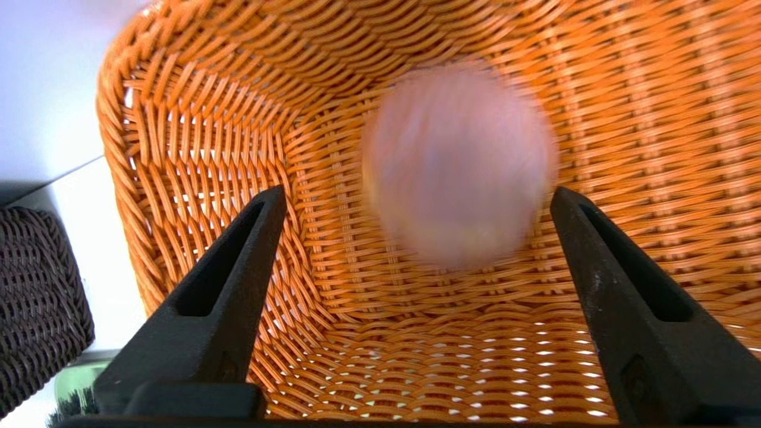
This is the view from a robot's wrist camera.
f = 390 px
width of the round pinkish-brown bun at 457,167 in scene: 9.3 cm
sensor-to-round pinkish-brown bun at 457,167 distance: 17.7 cm
